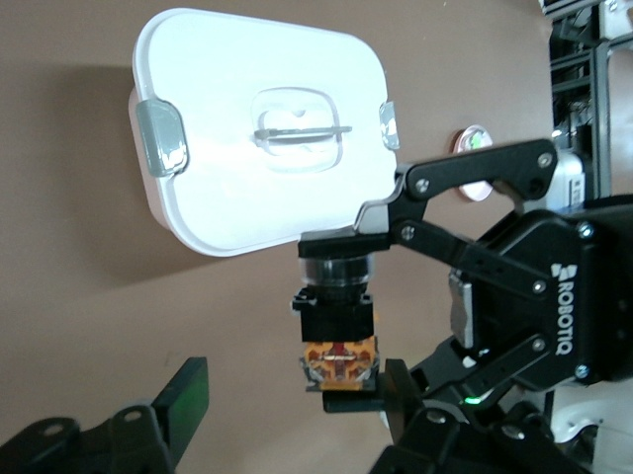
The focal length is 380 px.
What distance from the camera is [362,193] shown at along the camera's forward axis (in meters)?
0.494

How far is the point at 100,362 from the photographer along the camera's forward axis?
44.6 centimetres

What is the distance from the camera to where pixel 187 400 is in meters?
0.132

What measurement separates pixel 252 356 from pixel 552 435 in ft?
1.493

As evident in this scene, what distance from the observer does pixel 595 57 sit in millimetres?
1689

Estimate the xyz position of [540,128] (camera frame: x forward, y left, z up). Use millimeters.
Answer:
(1214, -705, 359)

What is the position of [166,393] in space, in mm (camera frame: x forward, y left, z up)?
(124, 50, -50)

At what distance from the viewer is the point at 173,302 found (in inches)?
19.62

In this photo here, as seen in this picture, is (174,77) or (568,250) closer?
(568,250)

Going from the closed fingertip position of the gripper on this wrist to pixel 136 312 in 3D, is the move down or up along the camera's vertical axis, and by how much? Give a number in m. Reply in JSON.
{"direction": "down", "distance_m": 0.026}

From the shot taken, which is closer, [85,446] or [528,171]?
[85,446]

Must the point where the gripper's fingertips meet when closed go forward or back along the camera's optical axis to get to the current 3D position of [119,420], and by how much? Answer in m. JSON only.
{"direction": "back", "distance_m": 0.056}

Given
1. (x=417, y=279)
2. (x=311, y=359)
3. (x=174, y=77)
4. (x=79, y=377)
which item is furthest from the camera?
(x=417, y=279)

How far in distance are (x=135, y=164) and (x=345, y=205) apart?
10.31 inches

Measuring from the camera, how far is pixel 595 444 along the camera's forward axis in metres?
0.183

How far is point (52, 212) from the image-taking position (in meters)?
0.414

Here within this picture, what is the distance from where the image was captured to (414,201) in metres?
0.153

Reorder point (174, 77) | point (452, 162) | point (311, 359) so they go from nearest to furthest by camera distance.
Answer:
point (452, 162) → point (311, 359) → point (174, 77)

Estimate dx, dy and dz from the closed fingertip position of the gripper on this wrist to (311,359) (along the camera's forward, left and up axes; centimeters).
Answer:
(0.7, -0.6, 0.9)

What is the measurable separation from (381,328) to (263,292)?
283mm

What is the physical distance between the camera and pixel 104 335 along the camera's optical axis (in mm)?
448

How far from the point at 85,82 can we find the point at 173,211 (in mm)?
218

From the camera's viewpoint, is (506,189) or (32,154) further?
(32,154)

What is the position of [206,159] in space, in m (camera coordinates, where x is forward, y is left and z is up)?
(0.362, 0.107, 0.077)

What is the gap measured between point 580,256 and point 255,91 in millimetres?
336

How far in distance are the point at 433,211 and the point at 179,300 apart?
58.0 cm

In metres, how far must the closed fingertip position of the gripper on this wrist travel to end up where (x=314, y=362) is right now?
0.013
